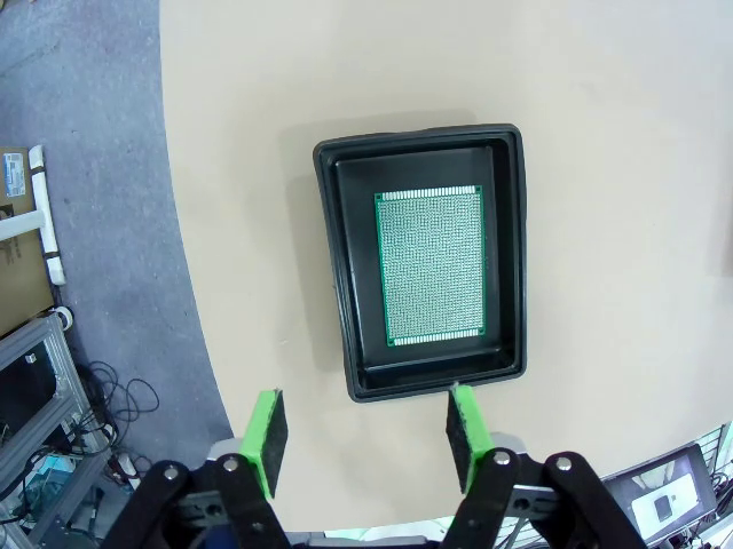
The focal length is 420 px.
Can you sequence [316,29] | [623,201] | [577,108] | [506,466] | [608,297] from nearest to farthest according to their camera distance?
[506,466] < [316,29] < [577,108] < [623,201] < [608,297]

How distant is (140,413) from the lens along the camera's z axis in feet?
4.32

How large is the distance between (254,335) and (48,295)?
128.8cm

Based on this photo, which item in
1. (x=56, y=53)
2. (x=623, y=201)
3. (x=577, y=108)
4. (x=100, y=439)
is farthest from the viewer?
(x=100, y=439)

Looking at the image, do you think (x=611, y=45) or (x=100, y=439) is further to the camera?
(x=100, y=439)

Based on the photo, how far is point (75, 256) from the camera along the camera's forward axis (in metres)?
1.14

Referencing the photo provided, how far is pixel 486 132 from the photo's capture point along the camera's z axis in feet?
0.81

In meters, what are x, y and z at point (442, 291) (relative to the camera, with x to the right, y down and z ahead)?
(0.058, 0.009, 0.309)

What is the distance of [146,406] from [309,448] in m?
1.26

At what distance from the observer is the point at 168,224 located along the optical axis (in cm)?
112.5

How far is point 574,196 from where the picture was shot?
295mm

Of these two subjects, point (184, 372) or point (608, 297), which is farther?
point (184, 372)

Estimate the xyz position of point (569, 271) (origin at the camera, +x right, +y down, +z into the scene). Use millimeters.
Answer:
(168, -6, 313)

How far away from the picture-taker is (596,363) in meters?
0.34

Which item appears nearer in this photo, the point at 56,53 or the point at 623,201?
the point at 623,201

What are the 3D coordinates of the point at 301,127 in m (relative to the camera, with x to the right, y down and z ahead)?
(-0.045, -0.106, 0.272)

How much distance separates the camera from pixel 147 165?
106.9 centimetres

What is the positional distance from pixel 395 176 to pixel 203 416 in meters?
1.33

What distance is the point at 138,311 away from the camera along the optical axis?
1.20 m

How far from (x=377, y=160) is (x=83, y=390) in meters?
1.41

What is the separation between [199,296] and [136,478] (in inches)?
63.98

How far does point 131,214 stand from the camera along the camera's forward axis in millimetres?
1109

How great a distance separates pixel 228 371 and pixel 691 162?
45.9 cm
